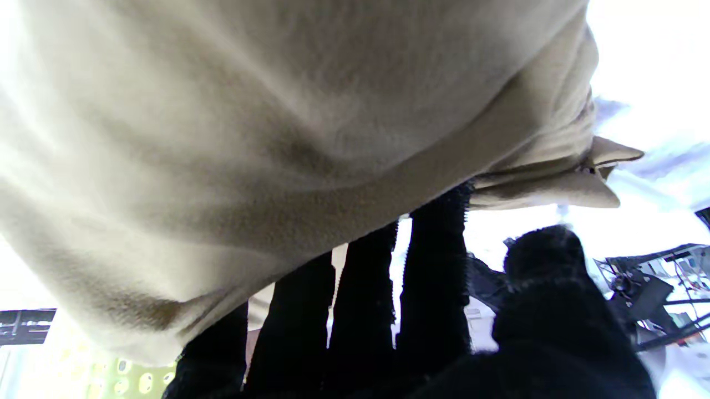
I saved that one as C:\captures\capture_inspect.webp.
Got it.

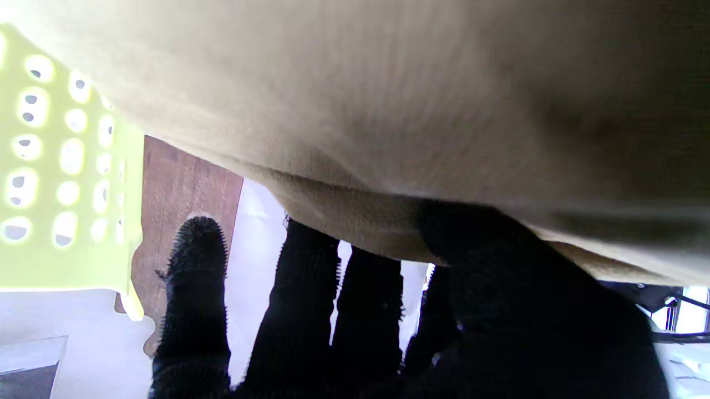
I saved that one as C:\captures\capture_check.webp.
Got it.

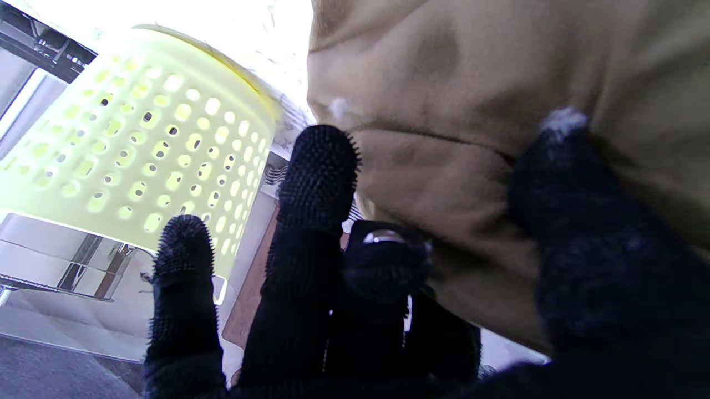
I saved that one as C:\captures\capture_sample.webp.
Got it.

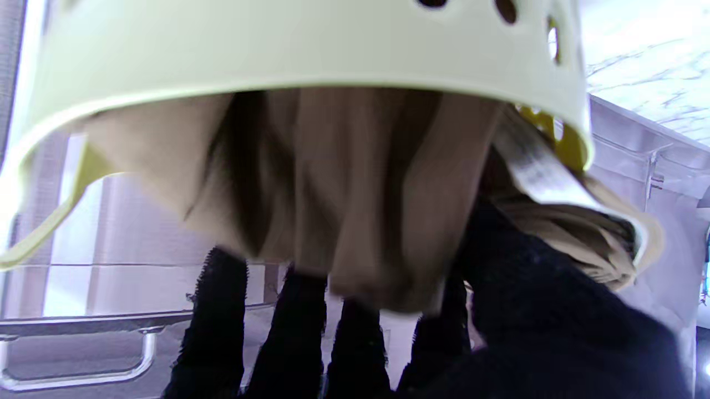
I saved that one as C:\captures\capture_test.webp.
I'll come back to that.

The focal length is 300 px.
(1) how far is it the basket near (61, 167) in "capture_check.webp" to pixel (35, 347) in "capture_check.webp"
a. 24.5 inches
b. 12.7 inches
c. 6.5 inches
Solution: b
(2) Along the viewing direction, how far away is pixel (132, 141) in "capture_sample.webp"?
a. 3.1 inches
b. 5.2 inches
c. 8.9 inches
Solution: c
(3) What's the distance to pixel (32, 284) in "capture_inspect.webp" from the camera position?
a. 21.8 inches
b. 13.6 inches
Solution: b
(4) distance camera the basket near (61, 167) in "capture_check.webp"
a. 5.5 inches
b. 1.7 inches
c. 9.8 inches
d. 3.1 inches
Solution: a
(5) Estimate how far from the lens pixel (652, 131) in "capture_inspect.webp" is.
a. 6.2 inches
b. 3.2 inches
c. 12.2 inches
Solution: c
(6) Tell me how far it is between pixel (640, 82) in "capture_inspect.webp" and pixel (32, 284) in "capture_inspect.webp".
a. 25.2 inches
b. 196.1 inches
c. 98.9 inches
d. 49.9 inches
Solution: a
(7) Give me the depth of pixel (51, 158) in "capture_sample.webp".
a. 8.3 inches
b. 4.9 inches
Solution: a
